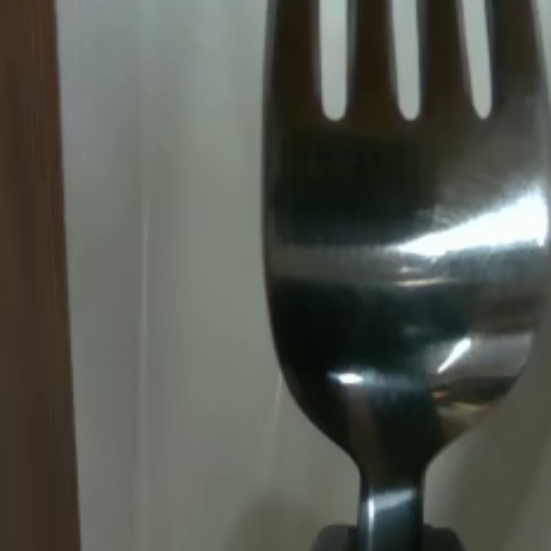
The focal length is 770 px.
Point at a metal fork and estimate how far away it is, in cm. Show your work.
Location: (405, 199)
Endpoints: (268, 283), (545, 283)
Span in the image = 545 - 268 = 277 px
Physical span: about 3.1 cm
Distance = focal length * physical span / span in the image = 770 * 3.1 / 277 = 8.6 cm
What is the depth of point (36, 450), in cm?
29.8
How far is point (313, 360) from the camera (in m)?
0.087
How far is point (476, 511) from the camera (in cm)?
20.2
